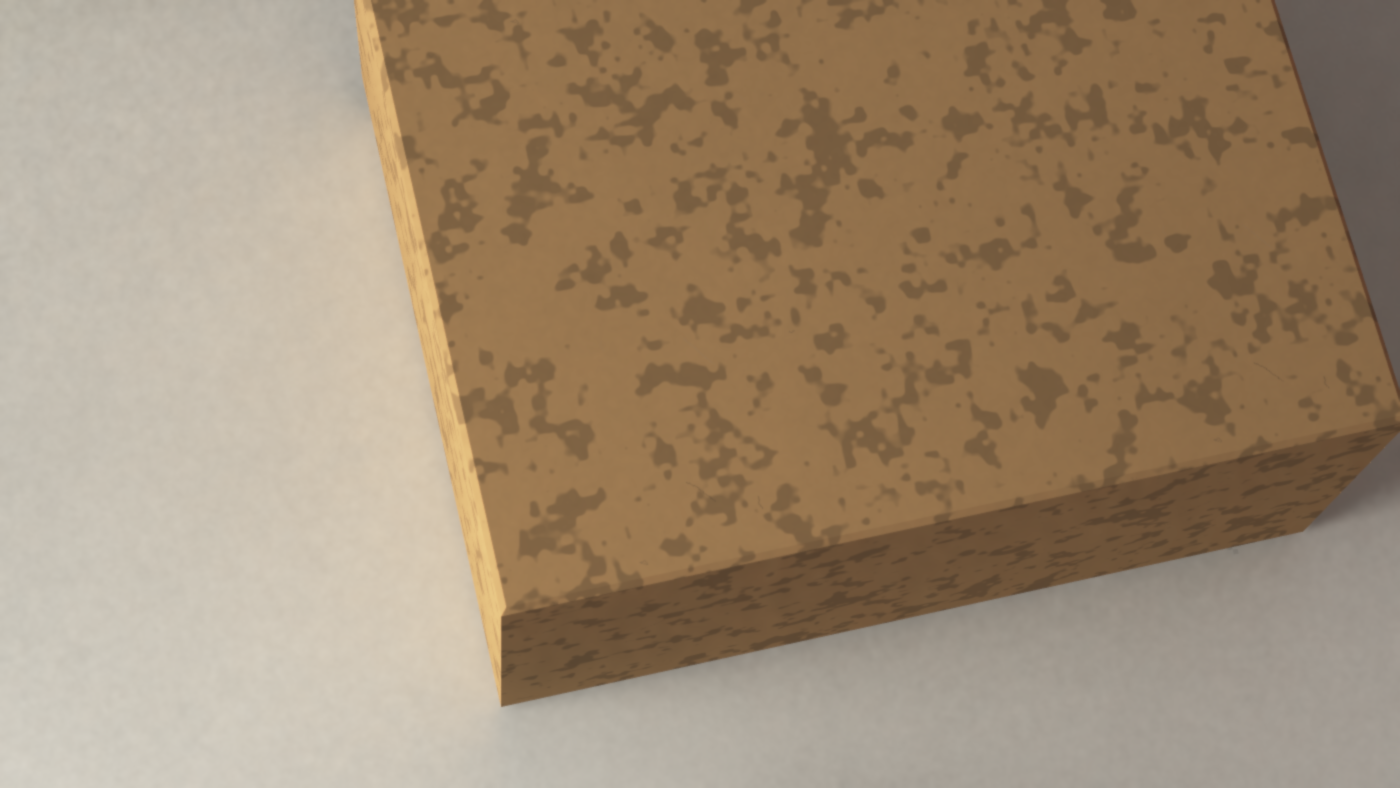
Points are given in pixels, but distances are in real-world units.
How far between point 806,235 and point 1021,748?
0.084m

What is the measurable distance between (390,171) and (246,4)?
0.048 metres

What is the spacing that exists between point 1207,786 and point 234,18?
179mm

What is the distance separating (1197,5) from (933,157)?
0.137ft

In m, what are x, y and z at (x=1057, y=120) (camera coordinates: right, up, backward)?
(0.046, 0.035, -0.381)

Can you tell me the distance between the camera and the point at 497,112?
14.84 inches

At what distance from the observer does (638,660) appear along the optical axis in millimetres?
399

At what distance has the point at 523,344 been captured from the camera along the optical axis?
36.7 cm

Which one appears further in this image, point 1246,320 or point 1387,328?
point 1387,328

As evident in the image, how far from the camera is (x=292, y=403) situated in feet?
1.376

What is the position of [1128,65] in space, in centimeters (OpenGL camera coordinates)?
(5.5, 4.3, -38.5)

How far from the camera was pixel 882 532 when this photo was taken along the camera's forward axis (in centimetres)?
36.4

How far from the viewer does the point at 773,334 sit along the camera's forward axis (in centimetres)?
37.0

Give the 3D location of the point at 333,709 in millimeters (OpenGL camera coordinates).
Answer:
(-50, -43, -406)

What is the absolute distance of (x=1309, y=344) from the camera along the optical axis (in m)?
0.374

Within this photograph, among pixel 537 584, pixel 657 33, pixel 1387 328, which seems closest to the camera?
pixel 537 584

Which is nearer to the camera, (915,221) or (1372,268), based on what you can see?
(915,221)

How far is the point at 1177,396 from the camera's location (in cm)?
37.1

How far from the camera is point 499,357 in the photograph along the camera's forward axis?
14.44 inches

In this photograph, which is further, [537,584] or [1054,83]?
[1054,83]

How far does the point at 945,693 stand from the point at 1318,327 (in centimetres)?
7.6

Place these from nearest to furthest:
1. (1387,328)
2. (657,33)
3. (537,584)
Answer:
(537,584) < (657,33) < (1387,328)

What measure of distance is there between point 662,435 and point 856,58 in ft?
0.187
